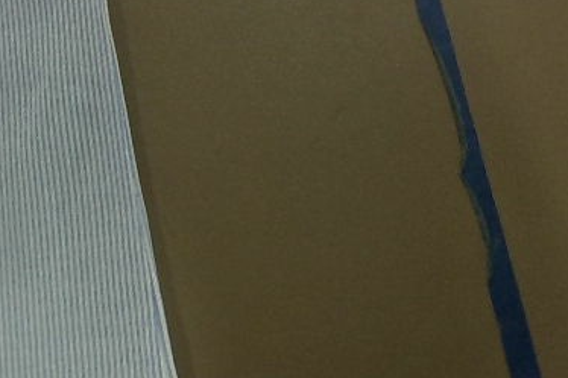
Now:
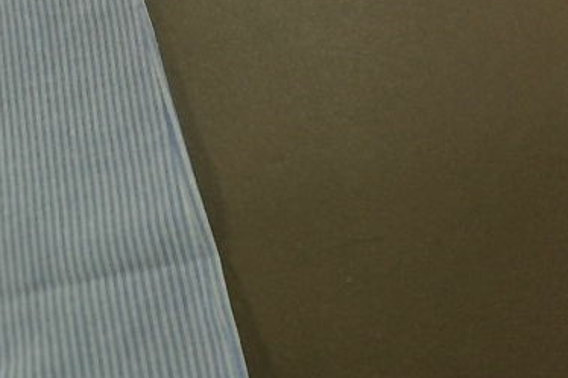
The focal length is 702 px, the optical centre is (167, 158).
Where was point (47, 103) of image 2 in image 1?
[61, 272]
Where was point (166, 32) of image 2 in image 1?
[157, 218]
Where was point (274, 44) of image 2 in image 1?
[241, 241]
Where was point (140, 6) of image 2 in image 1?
[138, 193]
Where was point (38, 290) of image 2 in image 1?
out of view
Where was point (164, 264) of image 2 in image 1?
out of view
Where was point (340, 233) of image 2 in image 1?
out of view
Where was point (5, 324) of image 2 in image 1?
out of view
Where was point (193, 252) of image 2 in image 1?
out of view
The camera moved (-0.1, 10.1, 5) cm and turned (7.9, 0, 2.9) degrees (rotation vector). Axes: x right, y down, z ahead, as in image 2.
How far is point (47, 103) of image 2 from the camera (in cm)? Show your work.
In image 1: (61, 272)
Lens distortion: small
Corrected for the turn = (61, 272) rotated by (-7.9, 0, -2.9) degrees = (66, 380)
Disparity in y = 380 - 103 = 277 px
Pixels from centre = 380 - 158 = 222 px
Depth = (focal length * move down - pixels from centre * move ahead) / disparity = (702 * 10.1 - 222 * 5) / 277 = (7090.2 - 1110) / 277 = 5980.2 / 277 = 21.6 cm
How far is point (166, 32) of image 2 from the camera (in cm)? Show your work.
In image 1: (157, 218)
Lens distortion: small
Corrected for the turn = (157, 218) rotated by (-7.9, 0, -2.9) degrees = (162, 318)
Disparity in y = 318 - 32 = 286 px
Pixels from centre = 318 - 158 = 160 px
Depth = (focal length * move down - pixels from centre * move ahead) / disparity = (702 * 10.1 - 160 * 5) / 286 = (7090.2 - 800) / 286 = 6290.2 / 286 = 22.0 cm
